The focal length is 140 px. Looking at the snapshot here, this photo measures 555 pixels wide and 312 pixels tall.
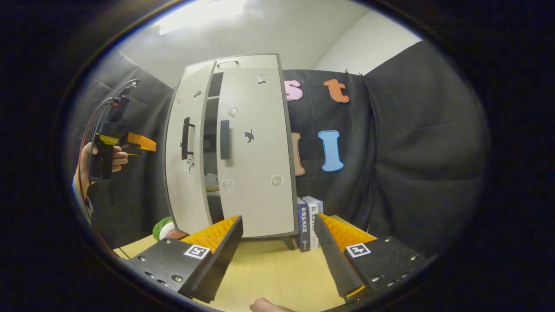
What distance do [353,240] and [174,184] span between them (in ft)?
1.88

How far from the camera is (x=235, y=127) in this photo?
496 millimetres

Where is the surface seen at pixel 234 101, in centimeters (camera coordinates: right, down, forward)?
(-17.8, -27.1, 50.8)

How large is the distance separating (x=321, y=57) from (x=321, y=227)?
9.856ft

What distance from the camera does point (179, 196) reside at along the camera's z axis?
409 mm

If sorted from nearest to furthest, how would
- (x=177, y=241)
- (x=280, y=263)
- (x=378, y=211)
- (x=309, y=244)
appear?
1. (x=177, y=241)
2. (x=280, y=263)
3. (x=309, y=244)
4. (x=378, y=211)

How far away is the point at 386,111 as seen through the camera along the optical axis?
804mm

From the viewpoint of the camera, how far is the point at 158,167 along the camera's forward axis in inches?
30.72

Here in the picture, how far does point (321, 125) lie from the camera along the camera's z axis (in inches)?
37.03

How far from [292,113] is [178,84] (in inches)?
30.45

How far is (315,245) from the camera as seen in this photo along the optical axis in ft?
1.71

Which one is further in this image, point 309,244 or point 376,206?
point 376,206

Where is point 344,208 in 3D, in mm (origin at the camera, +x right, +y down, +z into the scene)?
(525, 439, 953)

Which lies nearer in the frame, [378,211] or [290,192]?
[290,192]

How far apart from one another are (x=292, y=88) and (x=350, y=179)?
91.2 cm

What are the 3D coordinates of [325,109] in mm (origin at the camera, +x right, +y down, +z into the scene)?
(362, -425, 952)

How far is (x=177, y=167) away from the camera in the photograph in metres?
0.41

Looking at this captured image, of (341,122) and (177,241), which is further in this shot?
(341,122)

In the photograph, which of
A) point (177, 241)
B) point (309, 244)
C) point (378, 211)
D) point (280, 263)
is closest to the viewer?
point (177, 241)

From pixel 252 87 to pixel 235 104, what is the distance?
0.395ft

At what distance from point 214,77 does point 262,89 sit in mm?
310

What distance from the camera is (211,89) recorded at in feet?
2.22

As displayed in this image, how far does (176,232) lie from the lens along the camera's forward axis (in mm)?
453
